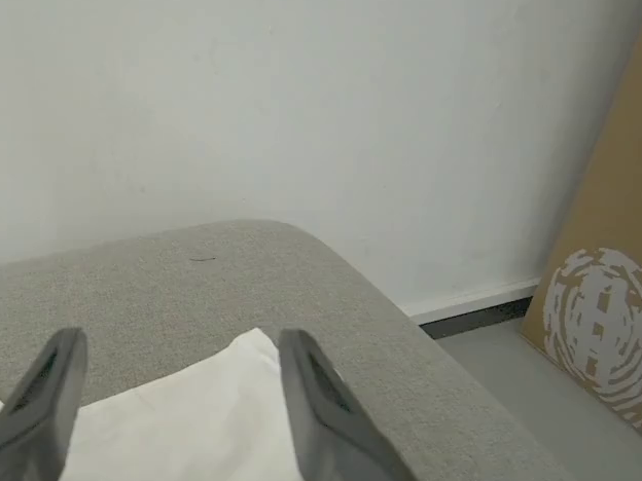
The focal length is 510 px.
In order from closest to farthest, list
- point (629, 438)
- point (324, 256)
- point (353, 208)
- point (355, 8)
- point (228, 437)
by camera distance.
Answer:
1. point (228, 437)
2. point (324, 256)
3. point (355, 8)
4. point (353, 208)
5. point (629, 438)

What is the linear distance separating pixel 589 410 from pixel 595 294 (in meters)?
0.160

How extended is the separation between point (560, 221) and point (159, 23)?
0.671m

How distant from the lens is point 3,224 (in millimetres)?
471

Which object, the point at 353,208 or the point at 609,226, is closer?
the point at 353,208

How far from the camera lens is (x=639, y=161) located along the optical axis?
71.3cm

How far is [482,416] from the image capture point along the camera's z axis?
30.4 cm

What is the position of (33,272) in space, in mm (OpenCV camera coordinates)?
(-223, 24, 359)

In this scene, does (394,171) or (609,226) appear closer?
(394,171)

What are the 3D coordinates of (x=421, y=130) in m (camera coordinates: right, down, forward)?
(0.113, -0.130, 0.665)

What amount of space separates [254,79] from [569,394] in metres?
0.629

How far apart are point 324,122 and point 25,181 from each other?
33.1 cm

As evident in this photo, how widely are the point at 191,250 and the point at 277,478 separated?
0.229 meters

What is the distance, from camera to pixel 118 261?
15.21 inches

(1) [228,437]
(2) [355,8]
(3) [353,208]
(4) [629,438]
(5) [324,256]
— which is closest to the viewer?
(1) [228,437]

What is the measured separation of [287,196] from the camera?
0.621 m

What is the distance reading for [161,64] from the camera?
0.477m

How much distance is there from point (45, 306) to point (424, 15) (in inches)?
19.12

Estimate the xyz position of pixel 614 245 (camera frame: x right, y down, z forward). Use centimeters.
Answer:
(36.4, 0.9, 75.6)

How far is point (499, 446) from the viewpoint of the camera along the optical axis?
287 millimetres

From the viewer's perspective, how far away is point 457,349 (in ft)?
2.827

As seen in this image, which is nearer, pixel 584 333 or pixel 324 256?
pixel 324 256

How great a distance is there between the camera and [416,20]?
58.7 cm
